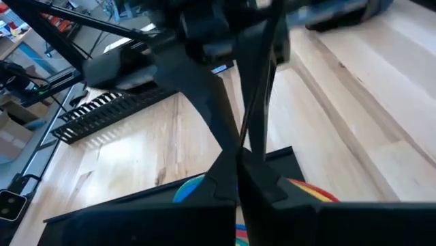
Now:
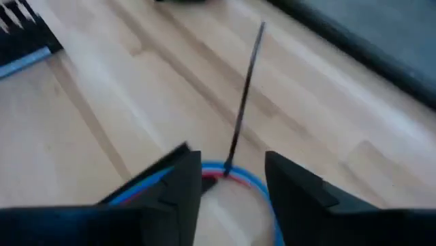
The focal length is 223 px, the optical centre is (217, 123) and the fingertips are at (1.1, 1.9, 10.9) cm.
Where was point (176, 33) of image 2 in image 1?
[320, 57]
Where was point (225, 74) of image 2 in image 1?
[355, 93]
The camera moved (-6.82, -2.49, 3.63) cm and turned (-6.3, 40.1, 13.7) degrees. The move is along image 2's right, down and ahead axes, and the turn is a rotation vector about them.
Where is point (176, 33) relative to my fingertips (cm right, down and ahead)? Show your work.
Match in image 1: (320, 57)
Lens distortion: small
Without the rotation = (320, 57) rotated by (6.3, -40.1, -13.7) degrees = (136, 28)
Parallax in x = 136 - 176 = -40 px
Pixels from centre = 136 - 217 = -81 px
Depth = (focal length * move right - pixels from centre * move ahead) / parallax = (223 * (-6.82) - (-81) * 3.63) / (-40) = (-1520.86 - (-294.03)) / (-40) = -1226.83 / (-40) = 30.7 cm
Right of the camera = (x - centre x) * depth / focal length = (176 - 217) * 30.7 / 223 = -5.6 cm
Down from the camera = (y - centre y) * depth / focal length = (33 - 123) * 30.7 / 223 = -12.4 cm
From the fingertips = (right, down, depth) - fingertips = (-5.6, -12.4, 30.7) - (1.1, 1.9, 10.9) = (-6.7, -14.3, 19.8) cm
Between the fingers? no
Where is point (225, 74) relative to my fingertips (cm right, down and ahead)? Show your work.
Match in image 1: (355, 93)
Lens distortion: small
Without the rotation = (355, 93) rotated by (6.3, -40.1, -13.7) degrees = (174, 62)
Parallax in x = 174 - 225 = -51 px
Pixels from centre = 174 - 217 = -43 px
Depth = (focal length * move right - pixels from centre * move ahead) / parallax = (223 * (-6.82) - (-43) * 3.63) / (-51) = (-1520.86 - (-156.09)) / (-51) = -1364.77 / (-51) = 26.8 cm
Right of the camera = (x - centre x) * depth / focal length = (225 - 217) * 26.8 / 223 = 1.0 cm
Down from the camera = (y - centre y) * depth / focal length = (74 - 123) * 26.8 / 223 = -5.9 cm
From the fingertips = (right, down, depth) - fingertips = (1.0, -5.9, 26.8) - (1.1, 1.9, 10.9) = (-0.1, -7.8, 15.9) cm
Between the fingers? no
